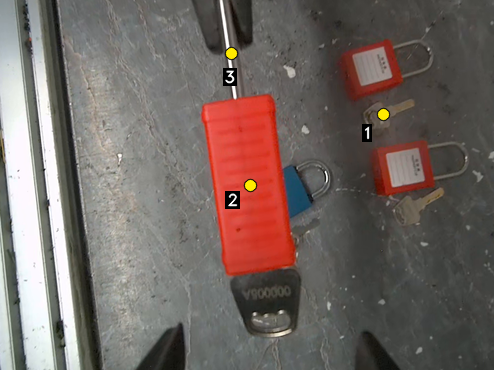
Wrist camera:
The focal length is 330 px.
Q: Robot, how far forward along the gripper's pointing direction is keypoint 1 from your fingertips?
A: Approx. 223 mm.
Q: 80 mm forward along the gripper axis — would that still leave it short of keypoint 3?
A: no
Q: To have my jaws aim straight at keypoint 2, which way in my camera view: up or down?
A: Shift up, then it points at keypoint 2.
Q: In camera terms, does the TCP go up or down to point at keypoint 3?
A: Looks like up.
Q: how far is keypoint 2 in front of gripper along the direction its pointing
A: Something like 17 mm.
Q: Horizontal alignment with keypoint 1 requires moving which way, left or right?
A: right
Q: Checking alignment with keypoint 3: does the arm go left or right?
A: left
